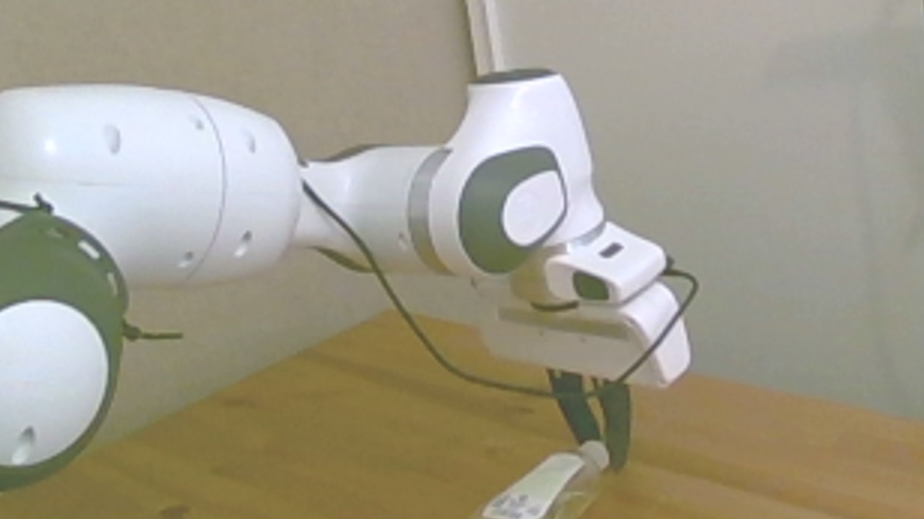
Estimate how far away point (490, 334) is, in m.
1.013
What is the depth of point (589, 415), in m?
1.001
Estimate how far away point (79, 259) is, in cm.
52.2
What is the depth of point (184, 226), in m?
0.599
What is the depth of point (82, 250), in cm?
53.2
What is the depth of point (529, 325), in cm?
97.5
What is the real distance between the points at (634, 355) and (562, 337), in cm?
7.3
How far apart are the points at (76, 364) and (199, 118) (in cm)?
16.8
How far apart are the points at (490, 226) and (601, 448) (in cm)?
30.3
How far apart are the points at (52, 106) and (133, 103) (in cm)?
4.2
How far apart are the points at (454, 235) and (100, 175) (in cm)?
28.5
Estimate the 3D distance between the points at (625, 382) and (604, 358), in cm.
3.7
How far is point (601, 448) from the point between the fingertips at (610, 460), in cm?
1.5
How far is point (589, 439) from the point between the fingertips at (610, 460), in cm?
2.6
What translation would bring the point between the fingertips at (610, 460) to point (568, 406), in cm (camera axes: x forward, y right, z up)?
-0.9, -3.6, 4.8
